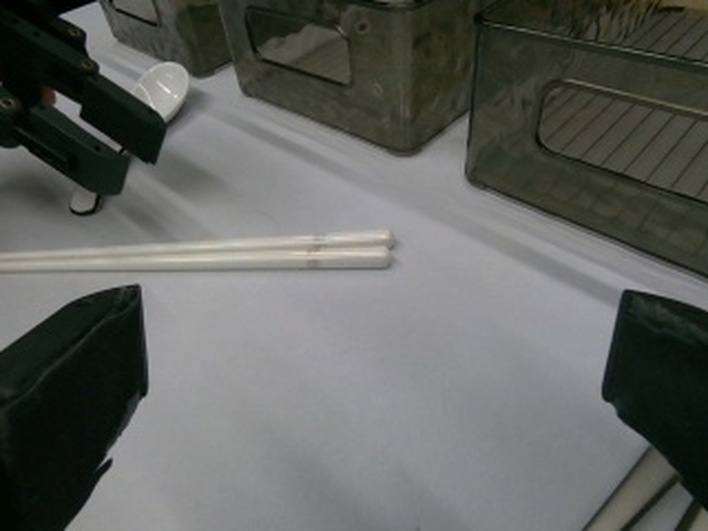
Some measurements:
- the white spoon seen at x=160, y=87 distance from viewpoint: 13 inches
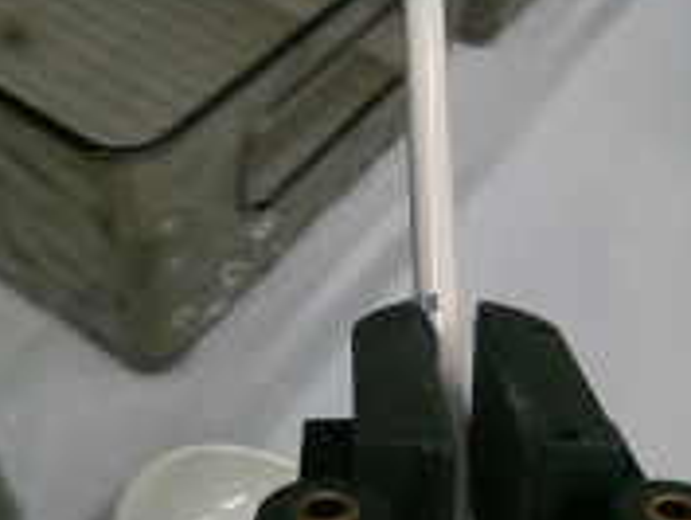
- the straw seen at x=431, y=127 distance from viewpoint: 5 inches
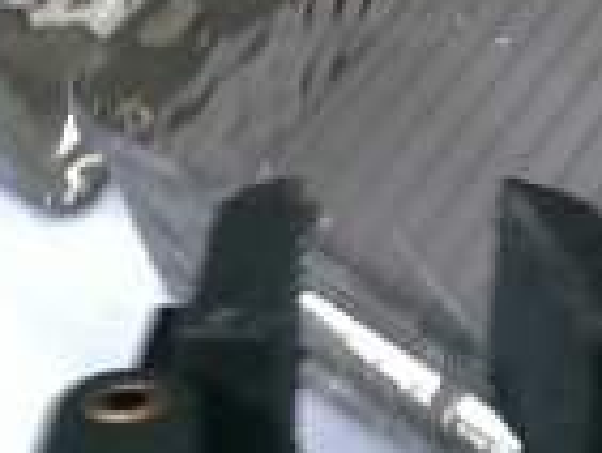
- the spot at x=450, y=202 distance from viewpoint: 9 inches
